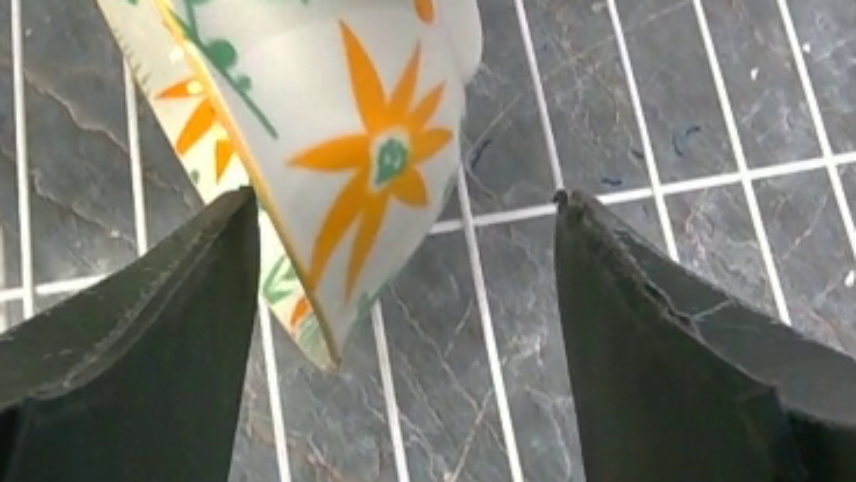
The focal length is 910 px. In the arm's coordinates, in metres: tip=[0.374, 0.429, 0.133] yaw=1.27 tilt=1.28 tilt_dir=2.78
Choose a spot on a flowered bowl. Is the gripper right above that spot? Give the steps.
Flowered bowl: pixel (301, 43)
Spot straight below the gripper: (405, 217)
Gap right in the image ≈ -0.020 m
Gap up in the image ≈ 0.015 m
Image right, in the arm's axes = (cos(yaw), sin(yaw)) = (cos(1.27), sin(1.27)) = (0.296, 0.955)
Image up, in the arm's axes = (-sin(yaw), cos(yaw)) = (-0.955, 0.296)
Move = gap right × image right + gap up × image up = -0.020 × (0.296, 0.955) + 0.015 × (-0.955, 0.296) = (-0.020, -0.015) m
New position = tip + move = (0.374, 0.429) + (-0.020, -0.015) = (0.354, 0.414) m
Length of the move = √((-0.020)² + (-0.015)²) = 0.025 m
Lined up (within 0.02 m)? 0.025 ≥ 0.02, so no
